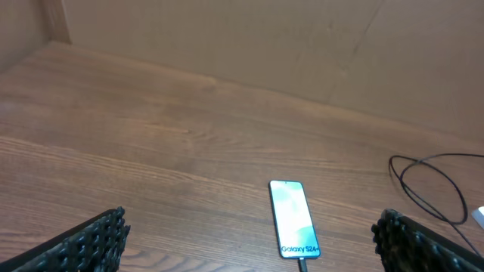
Relative to the gripper's current aim, how far over and up or down is the phone? Give it in centimetres. Leave out the unit. Positive means right and down. (9.9, 28.5)
How far should the end effector advance along its axis to be level with the phone? Give it in centimetres. Leave out the unit. 26.8
